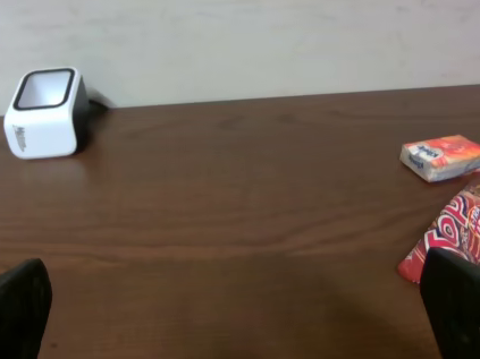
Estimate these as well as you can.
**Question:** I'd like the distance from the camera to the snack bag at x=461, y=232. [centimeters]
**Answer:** approximately 30.5 cm

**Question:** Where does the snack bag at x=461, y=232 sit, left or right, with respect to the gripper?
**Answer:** right

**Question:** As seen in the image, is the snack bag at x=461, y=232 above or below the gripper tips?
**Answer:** above

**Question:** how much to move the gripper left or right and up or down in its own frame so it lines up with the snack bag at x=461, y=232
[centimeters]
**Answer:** right by 19.4 cm, then down by 11.6 cm

